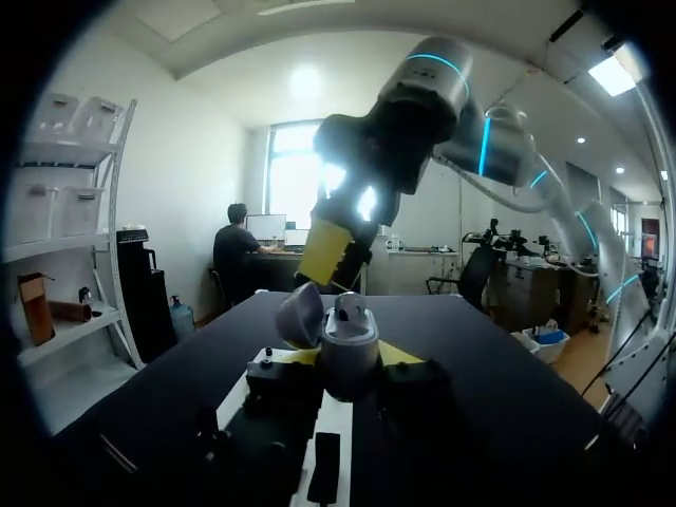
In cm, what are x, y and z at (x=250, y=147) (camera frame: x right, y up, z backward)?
(-149.0, 170.3, -287.3)

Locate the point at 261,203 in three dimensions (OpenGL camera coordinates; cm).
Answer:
(-123.1, 78.3, -293.0)

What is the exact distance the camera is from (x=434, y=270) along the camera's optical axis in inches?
101.44

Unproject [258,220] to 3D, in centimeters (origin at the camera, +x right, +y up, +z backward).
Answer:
(-114.0, 48.5, -263.8)

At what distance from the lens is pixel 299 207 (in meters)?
2.959

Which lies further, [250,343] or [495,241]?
[495,241]

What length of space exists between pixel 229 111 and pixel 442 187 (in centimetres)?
309.0

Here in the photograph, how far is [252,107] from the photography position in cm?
223.6

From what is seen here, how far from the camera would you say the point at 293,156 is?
2901 mm

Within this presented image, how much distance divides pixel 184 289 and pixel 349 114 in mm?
2993

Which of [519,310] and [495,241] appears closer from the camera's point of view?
[519,310]

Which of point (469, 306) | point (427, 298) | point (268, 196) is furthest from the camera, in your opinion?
point (268, 196)

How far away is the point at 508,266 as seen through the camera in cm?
156.2

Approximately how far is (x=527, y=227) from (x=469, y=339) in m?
3.148

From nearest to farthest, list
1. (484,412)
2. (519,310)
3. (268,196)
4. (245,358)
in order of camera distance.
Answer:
(484,412) → (245,358) → (519,310) → (268,196)

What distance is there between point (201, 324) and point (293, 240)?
1.426m

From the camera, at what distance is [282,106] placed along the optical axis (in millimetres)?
2341

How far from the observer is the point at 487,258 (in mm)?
1281

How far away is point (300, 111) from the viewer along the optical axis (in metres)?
2.523

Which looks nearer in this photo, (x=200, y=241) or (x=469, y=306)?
(x=469, y=306)

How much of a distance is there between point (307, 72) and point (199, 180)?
1672 millimetres

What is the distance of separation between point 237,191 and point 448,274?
2940 millimetres

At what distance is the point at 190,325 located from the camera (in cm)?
139.1
